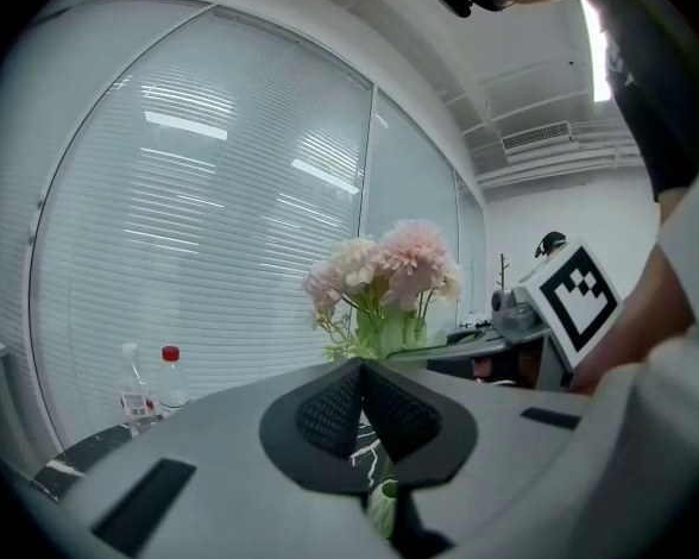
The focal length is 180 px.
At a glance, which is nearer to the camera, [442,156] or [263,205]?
[263,205]

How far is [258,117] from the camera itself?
0.475m

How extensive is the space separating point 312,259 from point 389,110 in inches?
46.45

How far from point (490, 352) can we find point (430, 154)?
165.0cm

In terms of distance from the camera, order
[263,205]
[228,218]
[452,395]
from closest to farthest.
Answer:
[452,395] → [228,218] → [263,205]

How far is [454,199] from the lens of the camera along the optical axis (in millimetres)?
1443

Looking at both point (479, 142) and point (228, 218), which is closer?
point (228, 218)

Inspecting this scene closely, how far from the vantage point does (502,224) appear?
2043mm

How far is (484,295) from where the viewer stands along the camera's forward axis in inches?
78.64

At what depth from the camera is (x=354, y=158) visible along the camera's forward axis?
0.735m

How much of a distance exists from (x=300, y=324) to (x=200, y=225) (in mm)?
438

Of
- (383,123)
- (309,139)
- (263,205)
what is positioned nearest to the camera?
(263,205)

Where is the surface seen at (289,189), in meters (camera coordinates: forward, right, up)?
(0.572, -0.213, 0.313)

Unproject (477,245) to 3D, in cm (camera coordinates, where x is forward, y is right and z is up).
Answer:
(183.9, 153.5, 39.7)

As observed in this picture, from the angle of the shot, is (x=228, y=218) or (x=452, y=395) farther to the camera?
(x=228, y=218)

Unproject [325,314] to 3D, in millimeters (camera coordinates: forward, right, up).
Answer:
(167, -23, -33)

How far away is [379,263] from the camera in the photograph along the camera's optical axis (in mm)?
136

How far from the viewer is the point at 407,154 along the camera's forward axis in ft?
3.248

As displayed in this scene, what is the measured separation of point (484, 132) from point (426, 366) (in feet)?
10.832

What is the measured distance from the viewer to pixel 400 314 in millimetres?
157

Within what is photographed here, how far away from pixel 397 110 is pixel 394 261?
1503mm

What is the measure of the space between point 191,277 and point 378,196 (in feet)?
2.682

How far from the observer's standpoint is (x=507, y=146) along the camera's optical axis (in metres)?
1.439
